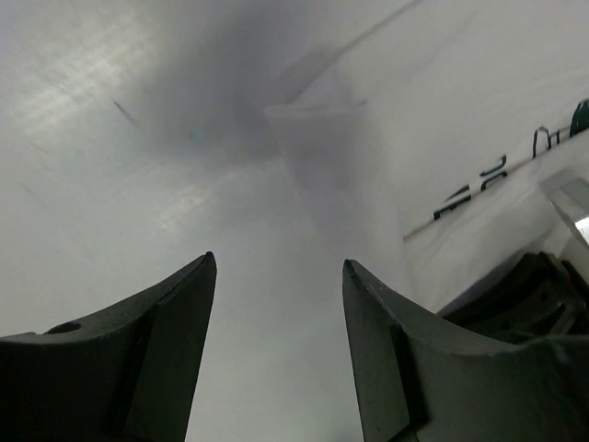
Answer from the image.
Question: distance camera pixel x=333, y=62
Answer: 19.1 centimetres

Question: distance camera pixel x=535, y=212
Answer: 27.8 centimetres

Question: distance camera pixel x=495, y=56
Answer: 21.1 centimetres

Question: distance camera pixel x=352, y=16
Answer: 18.2 centimetres

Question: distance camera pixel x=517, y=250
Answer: 29.8 centimetres

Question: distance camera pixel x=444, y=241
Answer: 27.1 centimetres

